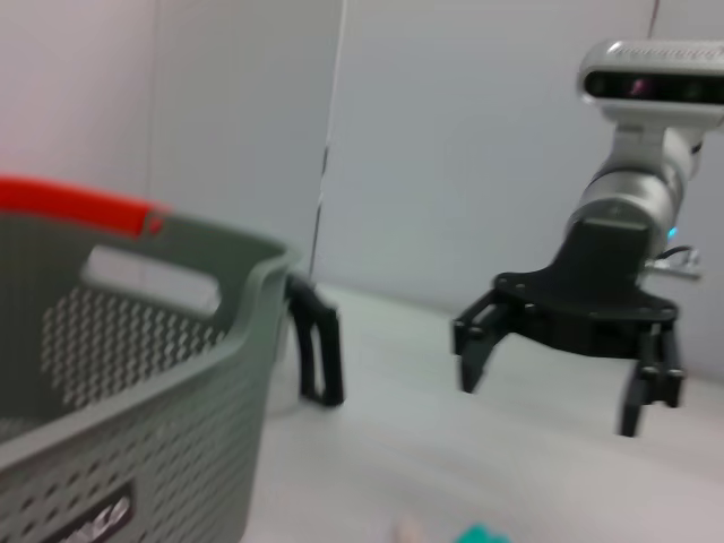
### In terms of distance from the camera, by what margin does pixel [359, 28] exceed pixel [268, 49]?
My estimate is 0.131 metres.

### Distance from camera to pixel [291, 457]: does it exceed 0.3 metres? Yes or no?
yes

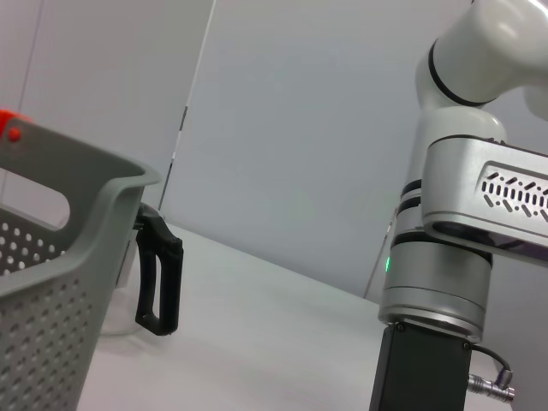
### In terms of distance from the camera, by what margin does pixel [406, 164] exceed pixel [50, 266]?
My estimate is 0.578 metres.

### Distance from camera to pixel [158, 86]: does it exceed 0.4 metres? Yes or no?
yes

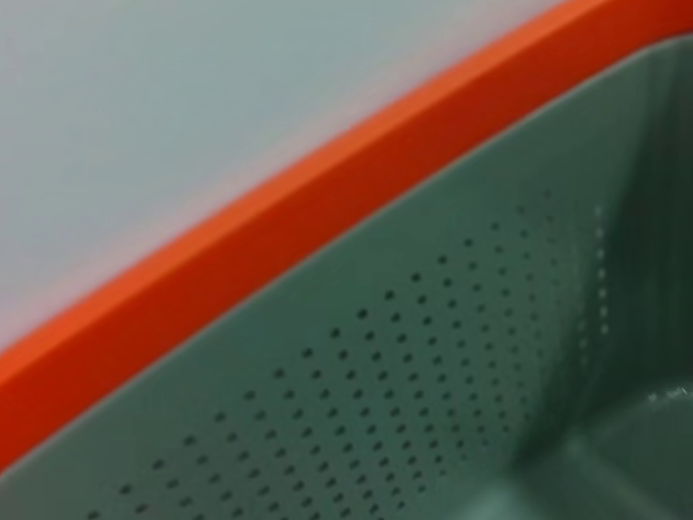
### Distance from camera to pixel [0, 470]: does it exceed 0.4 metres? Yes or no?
no

